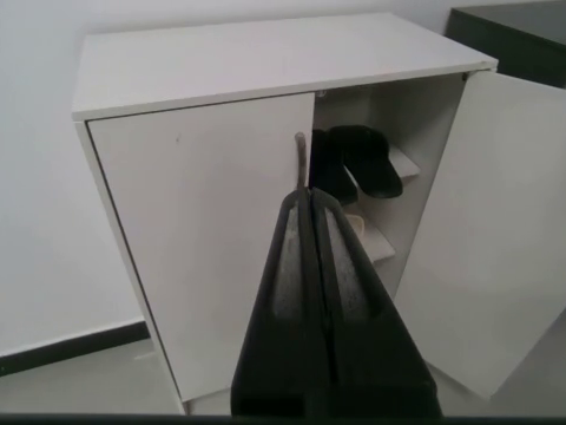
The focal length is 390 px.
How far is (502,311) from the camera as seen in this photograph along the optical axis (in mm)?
652

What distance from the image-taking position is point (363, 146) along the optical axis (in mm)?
687

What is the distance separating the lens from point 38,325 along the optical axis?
862 millimetres

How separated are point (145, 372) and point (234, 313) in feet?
1.541

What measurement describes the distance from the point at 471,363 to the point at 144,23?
0.842 m

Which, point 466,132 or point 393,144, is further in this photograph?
point 393,144

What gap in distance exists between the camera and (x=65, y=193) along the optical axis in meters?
0.692

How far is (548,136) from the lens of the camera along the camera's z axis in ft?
1.588

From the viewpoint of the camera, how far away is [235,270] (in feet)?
1.832

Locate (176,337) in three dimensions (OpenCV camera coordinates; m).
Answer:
(-0.169, 0.196, 0.601)

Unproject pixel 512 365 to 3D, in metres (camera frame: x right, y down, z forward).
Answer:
(0.413, 0.275, 0.691)

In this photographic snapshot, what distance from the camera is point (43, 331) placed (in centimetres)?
87.9

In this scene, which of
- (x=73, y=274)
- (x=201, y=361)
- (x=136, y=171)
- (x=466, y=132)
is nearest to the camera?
(x=136, y=171)

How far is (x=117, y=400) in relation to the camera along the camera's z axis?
2.915 ft

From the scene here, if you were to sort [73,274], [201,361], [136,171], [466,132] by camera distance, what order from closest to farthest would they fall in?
1. [136,171]
2. [466,132]
3. [201,361]
4. [73,274]

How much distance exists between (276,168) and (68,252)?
53.5 centimetres

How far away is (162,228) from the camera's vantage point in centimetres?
46.1

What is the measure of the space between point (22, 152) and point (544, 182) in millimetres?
787

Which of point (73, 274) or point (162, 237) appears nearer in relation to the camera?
point (162, 237)

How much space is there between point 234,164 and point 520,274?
47.9 cm

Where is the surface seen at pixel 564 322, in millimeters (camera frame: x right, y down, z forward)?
(812, 319, 1110)

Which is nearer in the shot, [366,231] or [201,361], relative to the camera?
[201,361]

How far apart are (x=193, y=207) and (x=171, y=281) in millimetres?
125
